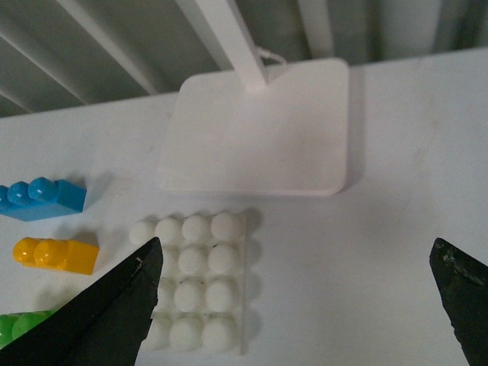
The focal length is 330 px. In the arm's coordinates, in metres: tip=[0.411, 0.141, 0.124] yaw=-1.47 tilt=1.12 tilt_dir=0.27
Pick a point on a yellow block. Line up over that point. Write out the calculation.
Yellow block: at (68, 255)
Going straight down, the gripper lands at: (352, 330)
Offset right in the picture ≈ -0.291 m
Offset up in the picture ≈ 0.080 m
Picture right, in the arm's axes = (cos(yaw), sin(yaw)) = (cos(-1.47), sin(-1.47)) = (0.101, -0.995)
Picture up, in the arm's axes = (-sin(yaw), cos(yaw)) = (0.995, 0.101)
Move = offset right · picture right + offset up · picture up = -0.291 · (0.101, -0.995) + 0.080 · (0.995, 0.101) = (0.050, 0.298) m
New position = tip + move = (0.411, 0.141) + (0.050, 0.298) = (0.461, 0.439) m
Distance to move = √(0.050² + 0.298²) = 0.302 m
Lined up before moving (within 0.02 m)? 0.302 ≥ 0.02, so no
